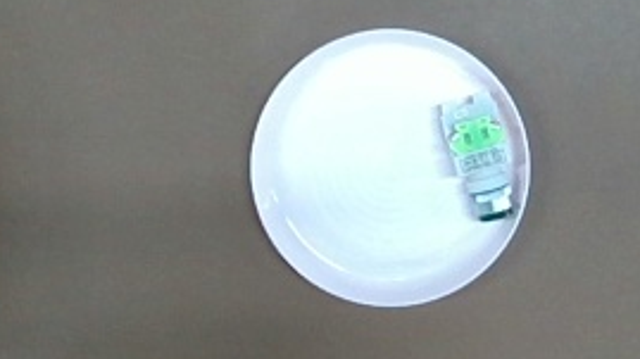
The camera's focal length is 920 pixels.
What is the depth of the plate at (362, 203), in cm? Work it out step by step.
True size ≈ 18.4 cm
Edges: (251, 167), (529, 167)
Size in pixels = 529 - 251 = 278 px
Distance = focal length × true size / size in pixels = 920 × 18.4 / 278 = 60.9 cm
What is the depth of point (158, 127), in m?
0.620
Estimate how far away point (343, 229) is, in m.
0.622
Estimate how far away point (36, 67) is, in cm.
61.6
